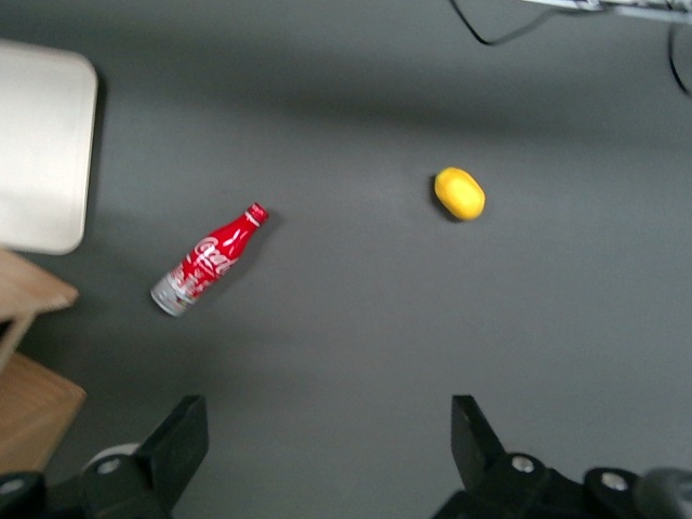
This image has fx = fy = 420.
the red bottle at x=208, y=261 real width (cm) ... 5.3
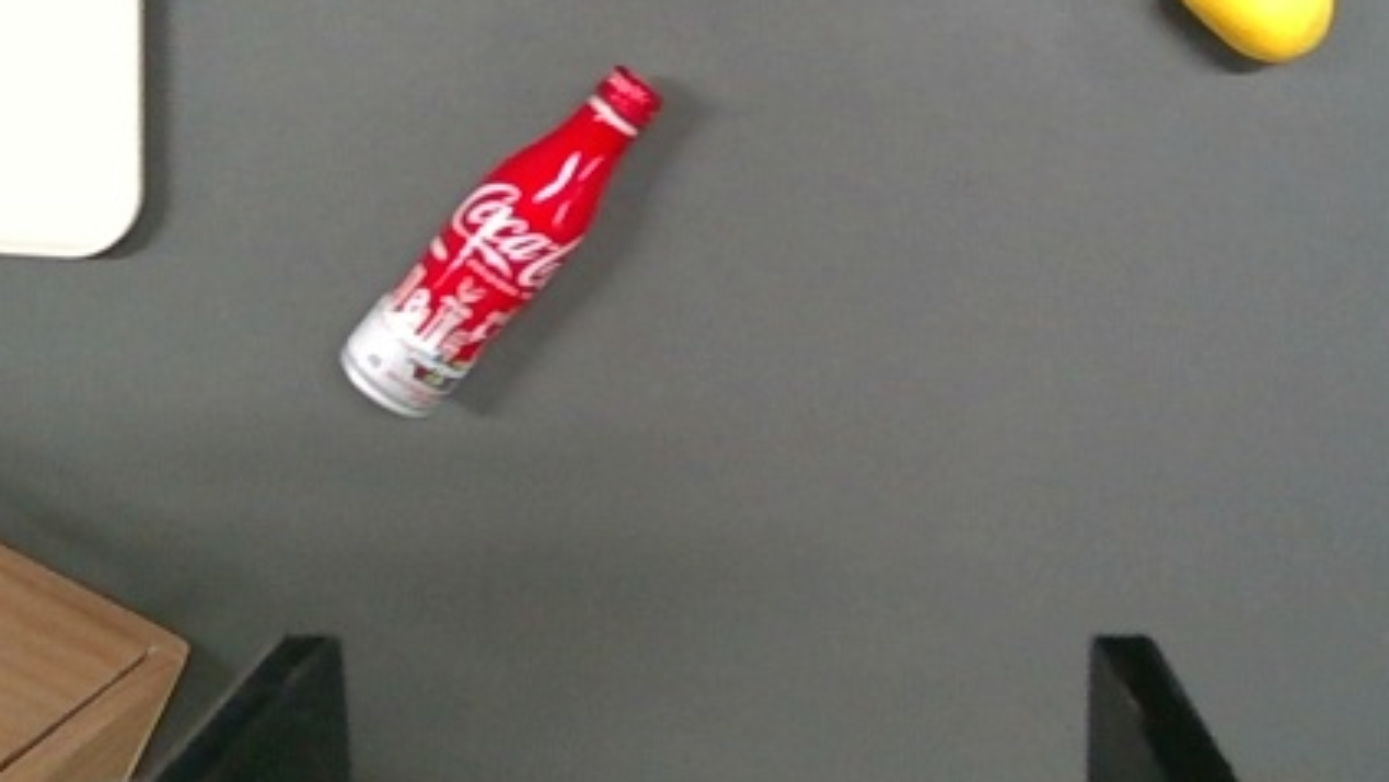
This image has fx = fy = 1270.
the bottle at x=494, y=248 real width (cm) ... 5.2
